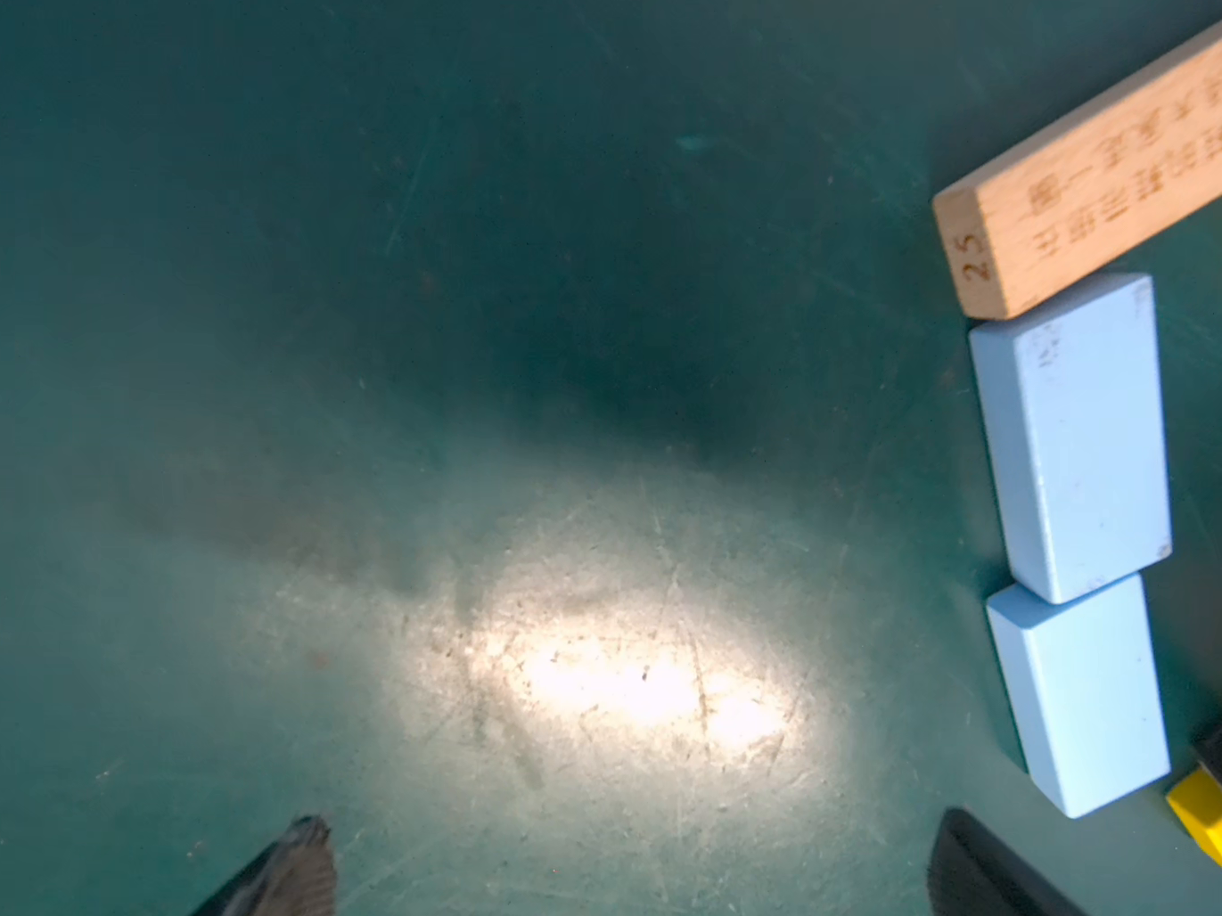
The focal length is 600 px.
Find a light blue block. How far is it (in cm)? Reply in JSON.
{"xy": [1067, 366], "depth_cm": 11.6}
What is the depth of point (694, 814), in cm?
15.5
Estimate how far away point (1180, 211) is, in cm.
11.1
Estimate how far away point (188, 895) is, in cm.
14.4
